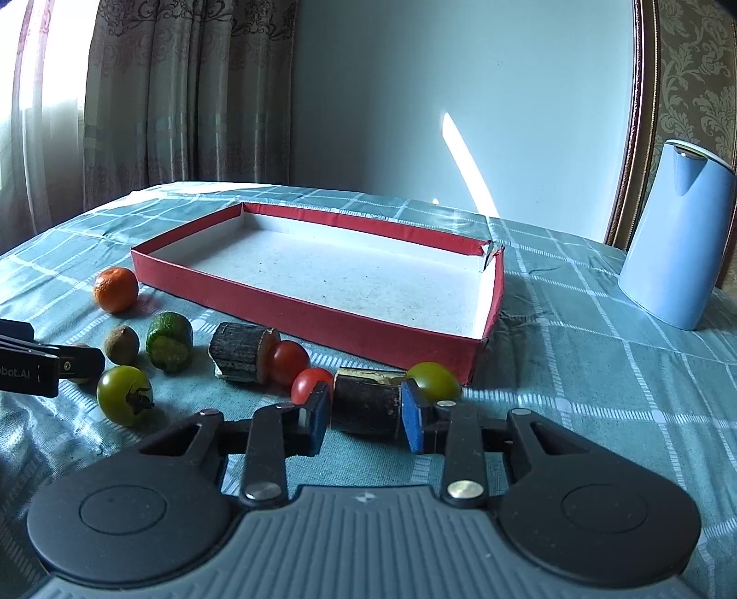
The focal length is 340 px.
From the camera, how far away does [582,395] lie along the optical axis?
20.2 cm

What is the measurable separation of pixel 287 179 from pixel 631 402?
55.36 inches

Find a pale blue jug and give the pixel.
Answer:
(677, 235)

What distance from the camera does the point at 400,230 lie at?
14.58 inches

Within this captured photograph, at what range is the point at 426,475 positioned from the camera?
0.492 ft

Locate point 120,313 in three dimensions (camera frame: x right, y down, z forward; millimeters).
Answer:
(-209, 6, 242)

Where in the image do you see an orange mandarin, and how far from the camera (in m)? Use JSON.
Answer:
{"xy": [115, 290], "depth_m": 0.232}

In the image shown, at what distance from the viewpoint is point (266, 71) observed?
3.481 ft

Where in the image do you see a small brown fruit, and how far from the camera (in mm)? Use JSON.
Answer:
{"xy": [121, 344], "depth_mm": 183}

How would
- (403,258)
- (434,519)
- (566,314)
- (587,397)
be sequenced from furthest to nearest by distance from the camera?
(403,258), (566,314), (587,397), (434,519)

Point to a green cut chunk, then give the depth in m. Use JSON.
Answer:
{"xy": [170, 341], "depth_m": 0.188}

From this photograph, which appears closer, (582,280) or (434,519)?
(434,519)

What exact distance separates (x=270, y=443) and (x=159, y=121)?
41.83 inches

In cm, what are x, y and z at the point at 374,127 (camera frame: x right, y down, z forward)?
(3.6, -63.7, 110.9)

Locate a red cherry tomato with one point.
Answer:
(309, 384)

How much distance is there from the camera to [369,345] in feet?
0.698

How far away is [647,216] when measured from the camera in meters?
0.335

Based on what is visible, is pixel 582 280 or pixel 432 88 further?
pixel 432 88

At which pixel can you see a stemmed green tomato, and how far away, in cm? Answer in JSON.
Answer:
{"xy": [124, 395], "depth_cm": 14.3}

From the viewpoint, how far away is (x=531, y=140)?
0.865 m

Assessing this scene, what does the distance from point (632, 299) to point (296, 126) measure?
1308 mm

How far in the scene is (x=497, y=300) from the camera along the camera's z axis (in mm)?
239

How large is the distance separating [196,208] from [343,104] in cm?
87.7
